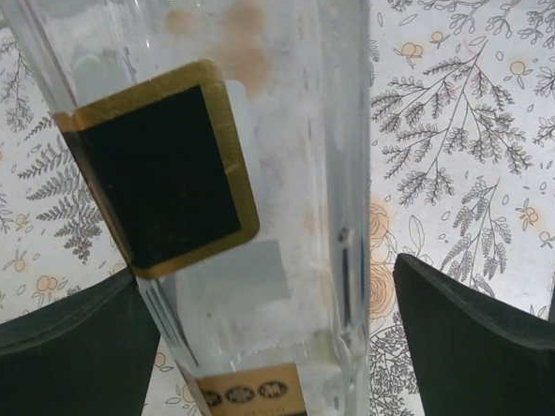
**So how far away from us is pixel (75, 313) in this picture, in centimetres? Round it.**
9

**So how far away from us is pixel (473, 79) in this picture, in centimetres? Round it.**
26

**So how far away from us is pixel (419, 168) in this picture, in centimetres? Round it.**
25

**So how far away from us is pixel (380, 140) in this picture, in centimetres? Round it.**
26

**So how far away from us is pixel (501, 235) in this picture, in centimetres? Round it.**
24

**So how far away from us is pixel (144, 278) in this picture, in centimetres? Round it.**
9

